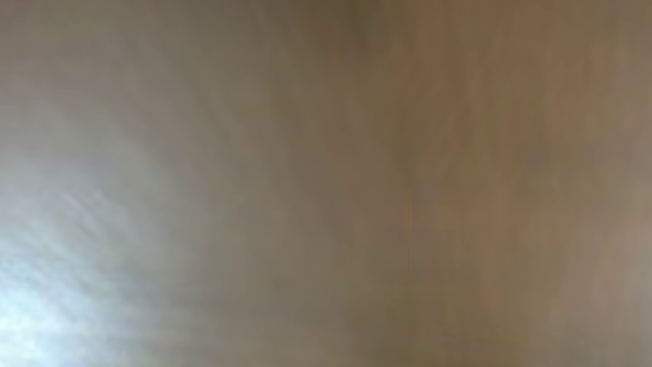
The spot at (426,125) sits 5.8 inches from the camera.
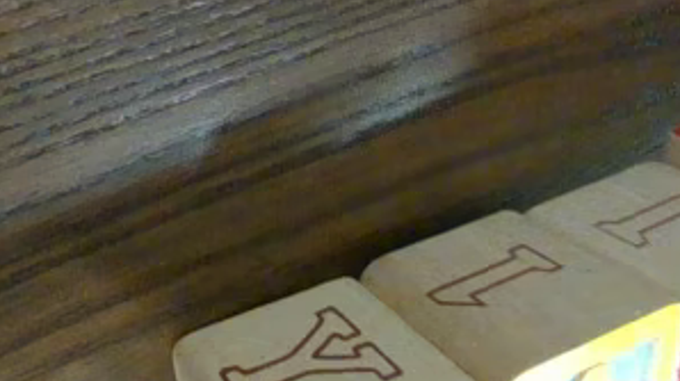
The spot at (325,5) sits 3.8 inches from the camera.
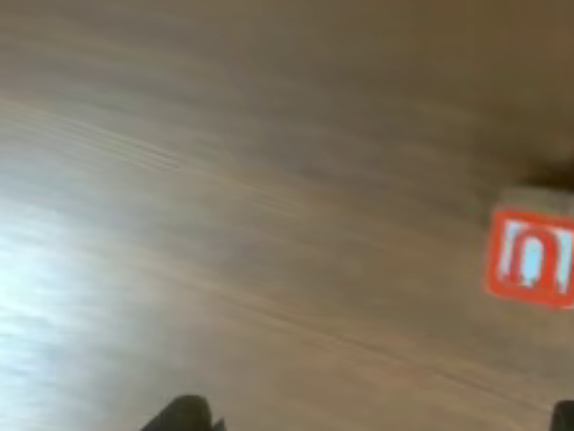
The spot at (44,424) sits 16.2 inches from the camera.
